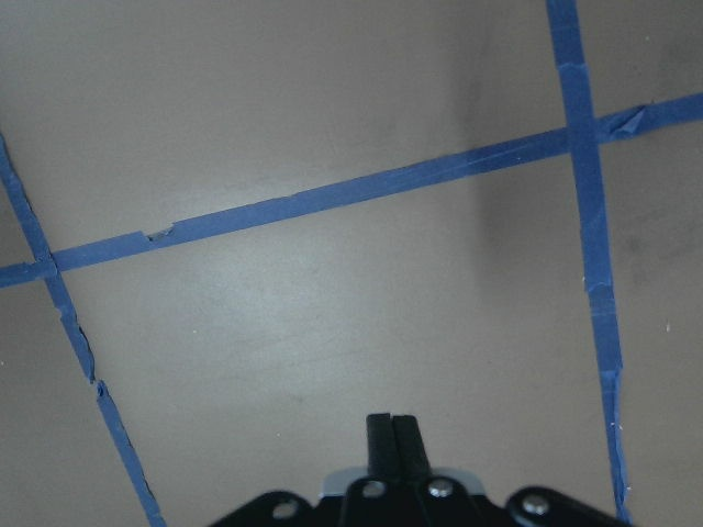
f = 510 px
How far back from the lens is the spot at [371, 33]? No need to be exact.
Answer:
The depth is 8 inches.
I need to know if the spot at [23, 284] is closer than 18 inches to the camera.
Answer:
yes
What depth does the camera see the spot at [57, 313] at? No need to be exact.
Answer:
I'd say 10 inches.
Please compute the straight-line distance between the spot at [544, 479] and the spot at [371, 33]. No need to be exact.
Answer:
Around 8 inches, point to point.
